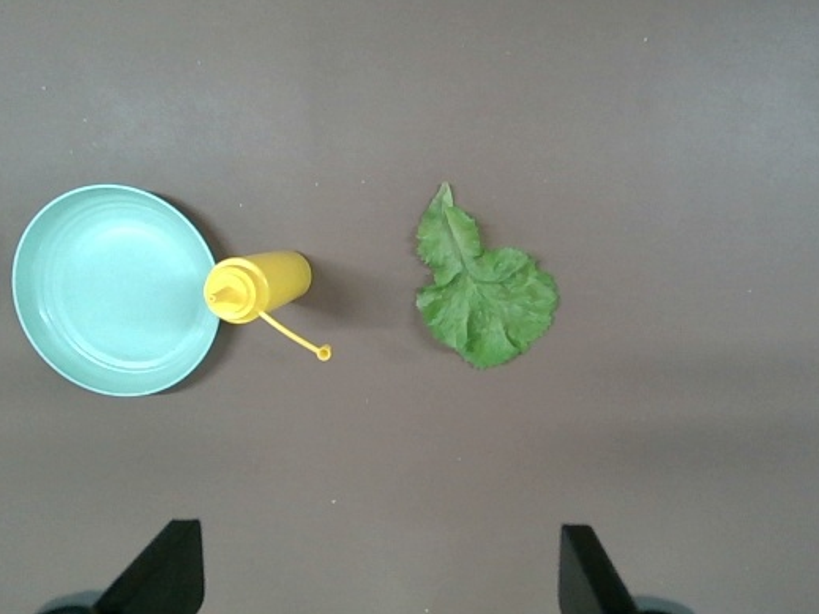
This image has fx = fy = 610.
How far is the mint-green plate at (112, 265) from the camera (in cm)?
57.2
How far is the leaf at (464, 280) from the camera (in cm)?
57.0
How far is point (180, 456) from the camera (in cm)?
61.3
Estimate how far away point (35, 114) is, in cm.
56.4
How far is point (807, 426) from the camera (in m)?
0.576
